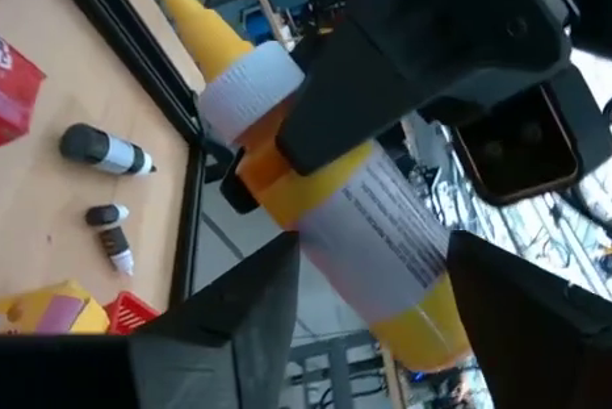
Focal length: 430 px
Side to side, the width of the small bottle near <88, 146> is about 3 cm.
